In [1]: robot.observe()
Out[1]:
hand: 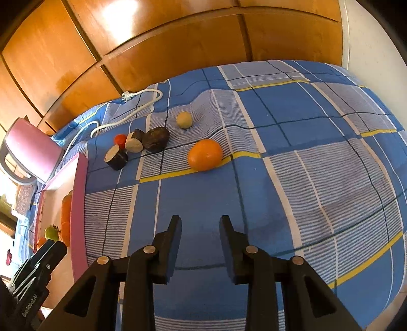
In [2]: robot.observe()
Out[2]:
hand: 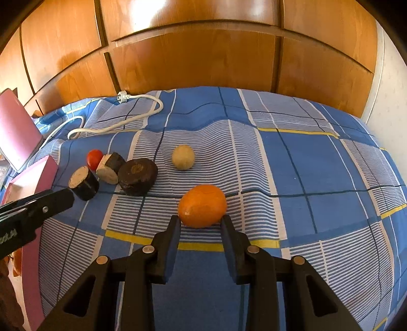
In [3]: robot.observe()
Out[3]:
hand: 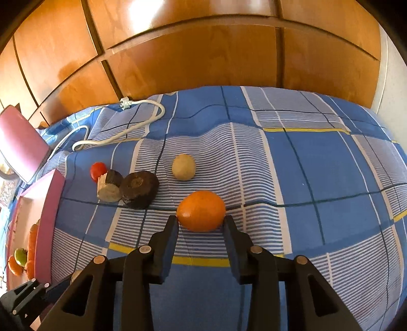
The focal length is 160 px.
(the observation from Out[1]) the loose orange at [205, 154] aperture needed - 4.0 cm
